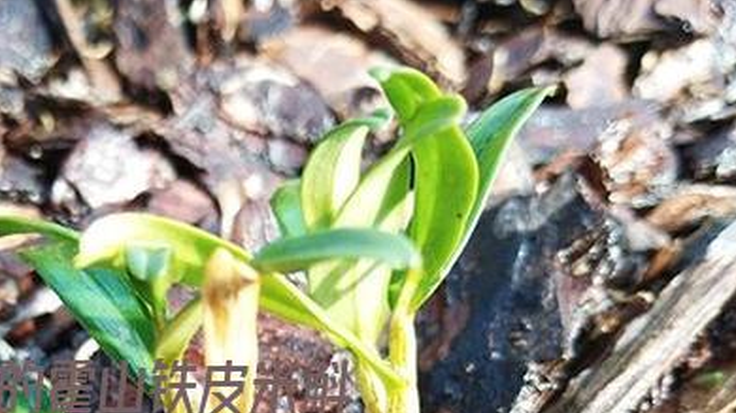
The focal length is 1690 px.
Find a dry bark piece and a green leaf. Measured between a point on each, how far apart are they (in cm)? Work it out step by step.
Dry bark piece: pixel (512, 323), depth: about 20.0 cm
Green leaf: pixel (191, 270), depth: about 15.2 cm
Gap in the image plane: about 3.9 cm
Depth gap = 20.0 - 15.2 = 4.8 cm
Straight-line distance = sqrt(gap in the image plane^2 + depth gap^2) = sqrt(3.9^2 + 4.8^2) = 6.2 cm
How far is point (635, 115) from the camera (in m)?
0.24
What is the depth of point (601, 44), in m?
0.26
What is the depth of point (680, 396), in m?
0.20
